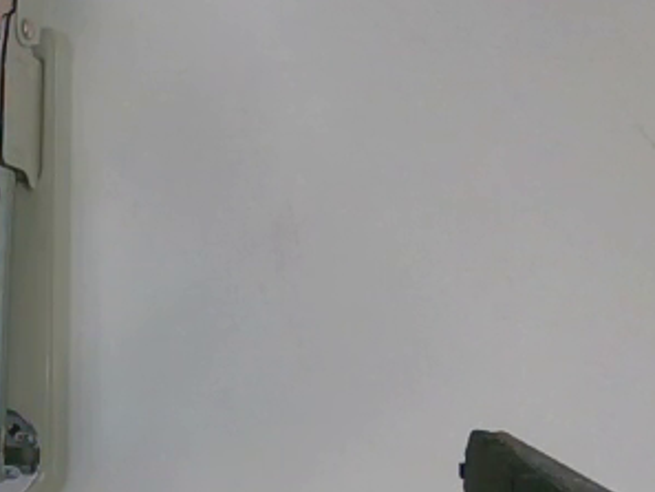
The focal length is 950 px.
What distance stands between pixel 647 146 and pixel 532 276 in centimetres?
4.5

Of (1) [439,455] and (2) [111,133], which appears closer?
(1) [439,455]

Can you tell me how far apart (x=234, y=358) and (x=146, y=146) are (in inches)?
2.79

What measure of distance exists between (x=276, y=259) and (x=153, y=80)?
0.068m

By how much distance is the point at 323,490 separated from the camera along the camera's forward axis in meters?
0.270

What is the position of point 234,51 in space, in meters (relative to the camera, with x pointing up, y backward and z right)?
(0.058, -0.292, -0.029)

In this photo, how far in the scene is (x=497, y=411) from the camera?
0.265 m

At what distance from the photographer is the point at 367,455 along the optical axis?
269 mm

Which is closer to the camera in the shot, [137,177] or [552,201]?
[552,201]

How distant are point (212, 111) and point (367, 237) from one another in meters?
0.061

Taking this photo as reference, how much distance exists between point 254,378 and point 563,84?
11.7cm

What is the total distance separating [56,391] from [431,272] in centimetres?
12.0

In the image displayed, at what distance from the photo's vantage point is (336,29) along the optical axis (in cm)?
28.7

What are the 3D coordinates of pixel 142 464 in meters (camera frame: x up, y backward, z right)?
(-0.066, -0.280, -0.056)

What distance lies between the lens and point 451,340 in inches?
10.62

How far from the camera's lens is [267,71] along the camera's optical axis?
0.948 feet

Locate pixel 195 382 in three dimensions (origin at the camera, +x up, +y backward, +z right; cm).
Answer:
(-4.1, -28.0, -4.0)

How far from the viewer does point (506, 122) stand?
27.5 centimetres

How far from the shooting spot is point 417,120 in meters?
0.279

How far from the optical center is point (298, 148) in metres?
0.284
